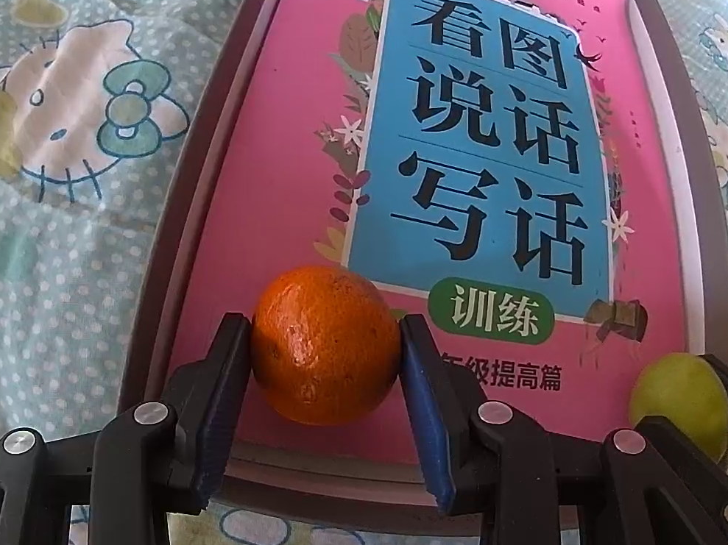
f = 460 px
Give your best guess for how wide the round orange tangerine is. Report lengths in centimetres.
about 3.7 centimeters
Estimate the camera's range to the teal cartoon-cat bedsheet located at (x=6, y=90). Report lengths in centimetres.
about 14.9 centimeters
Please compare the round orange tangerine and the shallow grey tray and say which is nearer to the camera.
the round orange tangerine
